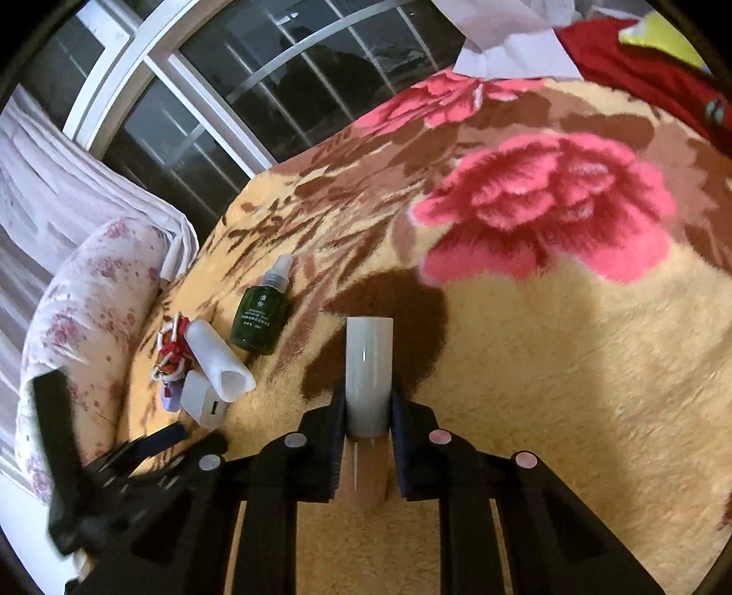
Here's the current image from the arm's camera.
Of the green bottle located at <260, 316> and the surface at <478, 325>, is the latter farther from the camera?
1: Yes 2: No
2
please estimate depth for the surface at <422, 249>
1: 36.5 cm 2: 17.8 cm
2
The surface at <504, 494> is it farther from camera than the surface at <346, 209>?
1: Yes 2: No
2
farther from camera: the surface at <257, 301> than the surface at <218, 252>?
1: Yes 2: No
2
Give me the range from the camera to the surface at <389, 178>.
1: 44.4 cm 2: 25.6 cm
2
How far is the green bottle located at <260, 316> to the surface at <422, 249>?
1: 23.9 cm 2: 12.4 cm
2
